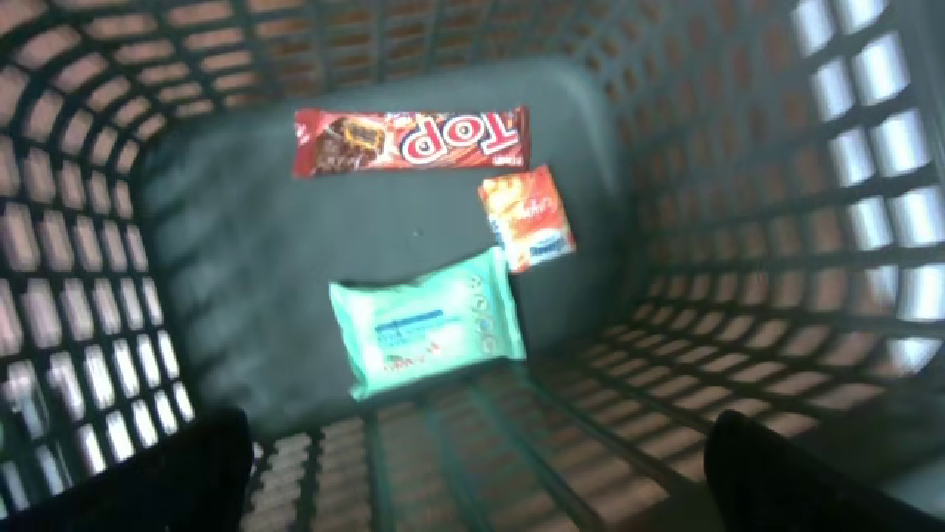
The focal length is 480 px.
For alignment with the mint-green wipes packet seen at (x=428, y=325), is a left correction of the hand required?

yes

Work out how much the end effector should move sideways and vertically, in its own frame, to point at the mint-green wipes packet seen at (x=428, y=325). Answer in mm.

33 millimeters to the left, 115 millimeters down

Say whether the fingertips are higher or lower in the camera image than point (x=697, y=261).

lower

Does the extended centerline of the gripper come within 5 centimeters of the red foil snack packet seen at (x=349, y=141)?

no

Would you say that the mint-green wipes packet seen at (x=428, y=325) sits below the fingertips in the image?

no

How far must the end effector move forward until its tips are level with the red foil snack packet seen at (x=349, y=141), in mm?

282 millimeters

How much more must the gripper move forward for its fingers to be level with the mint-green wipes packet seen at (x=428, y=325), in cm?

21.7 centimeters

